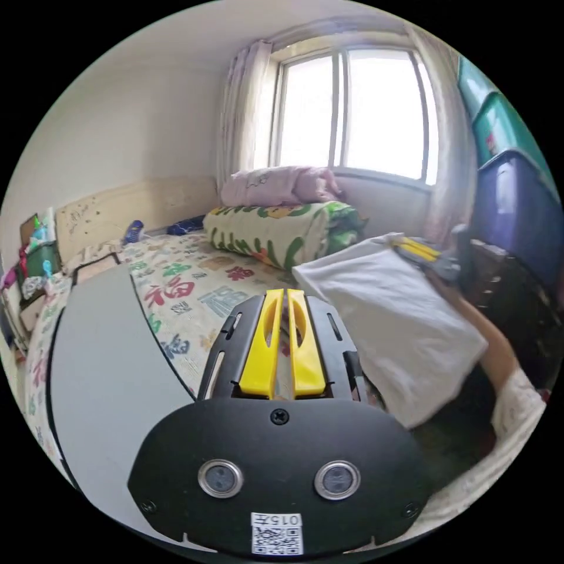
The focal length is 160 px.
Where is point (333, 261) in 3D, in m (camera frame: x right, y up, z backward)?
(0.148, 0.078, -0.479)

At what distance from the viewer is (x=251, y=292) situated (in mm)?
834

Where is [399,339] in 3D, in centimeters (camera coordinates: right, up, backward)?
(24.7, -11.0, -29.2)

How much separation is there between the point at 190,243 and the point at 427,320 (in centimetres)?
196.4

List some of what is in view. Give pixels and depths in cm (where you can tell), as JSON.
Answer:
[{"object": "window", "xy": [352, 111]}, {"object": "rolled quilt", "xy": [276, 232], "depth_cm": 93.2}, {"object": "green box", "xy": [41, 258]}, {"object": "pink blanket", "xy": [282, 185], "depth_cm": 97.8}, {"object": "grey board", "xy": [106, 376]}]

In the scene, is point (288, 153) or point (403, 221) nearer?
point (403, 221)

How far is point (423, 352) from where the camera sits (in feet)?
0.82

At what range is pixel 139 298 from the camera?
69.1 centimetres

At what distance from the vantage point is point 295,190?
951mm

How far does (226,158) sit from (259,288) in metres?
2.21

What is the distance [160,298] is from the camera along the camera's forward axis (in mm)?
710

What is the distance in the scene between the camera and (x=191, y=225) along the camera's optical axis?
6.729 ft

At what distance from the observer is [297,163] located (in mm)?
1792

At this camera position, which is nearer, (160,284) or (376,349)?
(376,349)

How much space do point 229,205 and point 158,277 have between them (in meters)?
0.96

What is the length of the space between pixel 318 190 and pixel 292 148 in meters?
1.52

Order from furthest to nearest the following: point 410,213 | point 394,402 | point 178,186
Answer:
point 178,186 → point 410,213 → point 394,402

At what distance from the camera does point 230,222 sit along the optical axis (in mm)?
1232
